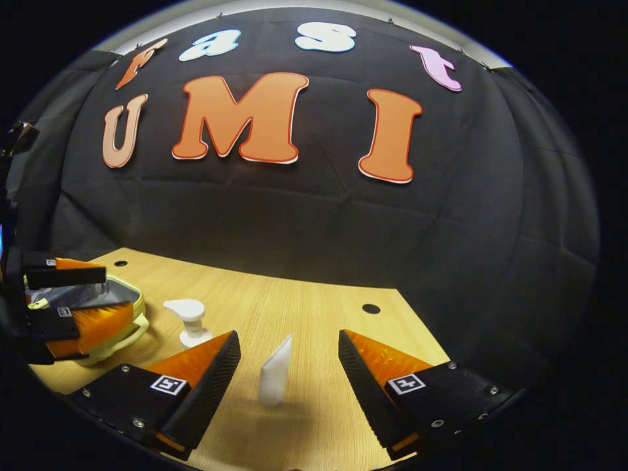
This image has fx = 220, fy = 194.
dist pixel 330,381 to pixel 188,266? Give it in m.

approximately 0.563 metres

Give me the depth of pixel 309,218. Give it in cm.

approximately 54.0 centimetres

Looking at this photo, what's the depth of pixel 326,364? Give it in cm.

approximately 31.2 centimetres

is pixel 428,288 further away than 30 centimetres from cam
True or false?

true

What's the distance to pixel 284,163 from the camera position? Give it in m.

approximately 0.477 metres

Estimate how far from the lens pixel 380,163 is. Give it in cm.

approximately 48.7 centimetres

